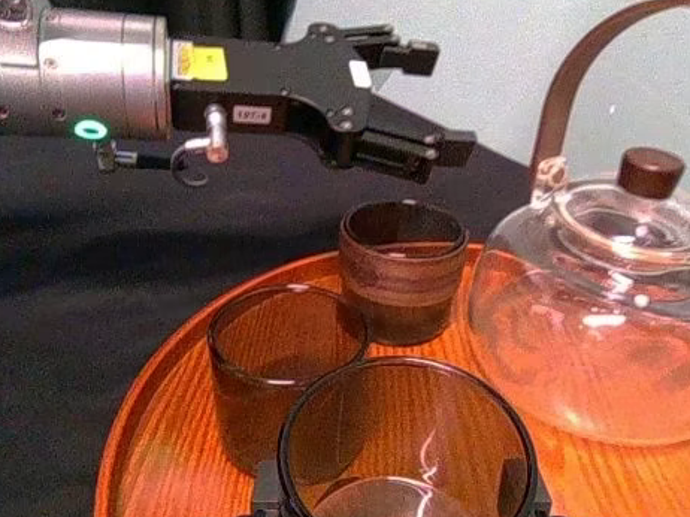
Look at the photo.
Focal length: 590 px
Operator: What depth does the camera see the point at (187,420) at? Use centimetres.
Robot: Roughly 27.3 cm.
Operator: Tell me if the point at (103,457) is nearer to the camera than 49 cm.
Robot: Yes.
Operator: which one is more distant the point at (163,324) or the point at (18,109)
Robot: The point at (163,324).
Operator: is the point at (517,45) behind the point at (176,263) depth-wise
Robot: Yes.
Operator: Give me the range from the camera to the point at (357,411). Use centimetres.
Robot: Roughly 18.7 cm.
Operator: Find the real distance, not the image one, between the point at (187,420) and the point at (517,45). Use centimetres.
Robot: Roughly 48.2 cm.
